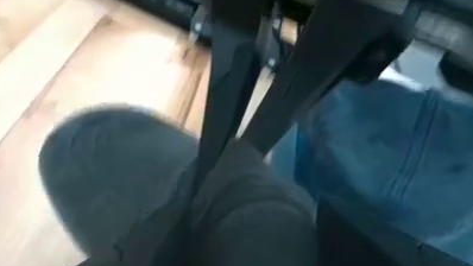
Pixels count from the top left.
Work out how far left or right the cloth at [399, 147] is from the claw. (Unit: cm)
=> 13.3 centimeters right
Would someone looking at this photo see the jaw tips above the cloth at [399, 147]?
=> No
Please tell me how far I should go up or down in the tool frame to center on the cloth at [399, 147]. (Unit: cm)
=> 5.5 centimeters down
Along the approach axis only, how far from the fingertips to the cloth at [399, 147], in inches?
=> Approx. 7.6 inches
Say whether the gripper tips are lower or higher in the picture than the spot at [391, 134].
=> Lower
